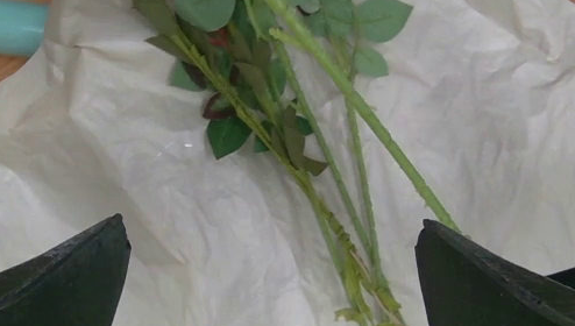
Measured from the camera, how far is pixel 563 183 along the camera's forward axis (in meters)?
0.406

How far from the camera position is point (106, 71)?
309 mm

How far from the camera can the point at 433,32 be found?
39.9 cm

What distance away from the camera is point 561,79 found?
0.394 meters

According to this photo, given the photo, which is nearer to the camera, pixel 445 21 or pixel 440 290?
pixel 440 290

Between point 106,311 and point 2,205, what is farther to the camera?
point 2,205

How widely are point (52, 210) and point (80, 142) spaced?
0.049 meters

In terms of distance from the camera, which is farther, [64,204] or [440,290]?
[64,204]

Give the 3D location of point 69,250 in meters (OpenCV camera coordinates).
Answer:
(-0.049, 0.020, 0.110)

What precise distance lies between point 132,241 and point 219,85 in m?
0.111

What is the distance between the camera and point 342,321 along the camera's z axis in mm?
352

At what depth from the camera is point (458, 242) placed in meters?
0.122

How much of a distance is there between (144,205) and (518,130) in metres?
0.284

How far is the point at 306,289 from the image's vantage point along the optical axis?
0.347 m

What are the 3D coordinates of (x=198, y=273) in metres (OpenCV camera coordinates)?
(-0.059, 0.073, 0.330)

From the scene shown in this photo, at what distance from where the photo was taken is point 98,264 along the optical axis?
122mm

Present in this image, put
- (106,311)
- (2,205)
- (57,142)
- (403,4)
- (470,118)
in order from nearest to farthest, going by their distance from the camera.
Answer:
(106,311) < (2,205) < (57,142) < (403,4) < (470,118)

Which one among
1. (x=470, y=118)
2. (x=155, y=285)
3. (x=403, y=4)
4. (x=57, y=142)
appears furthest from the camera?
(x=470, y=118)

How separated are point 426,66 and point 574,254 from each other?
0.196 metres

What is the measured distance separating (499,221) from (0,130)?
34.7cm

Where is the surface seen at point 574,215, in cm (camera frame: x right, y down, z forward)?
(23.3, 4.3, 41.1)

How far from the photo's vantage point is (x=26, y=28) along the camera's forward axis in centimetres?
29.2

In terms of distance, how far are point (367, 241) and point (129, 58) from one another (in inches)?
7.85
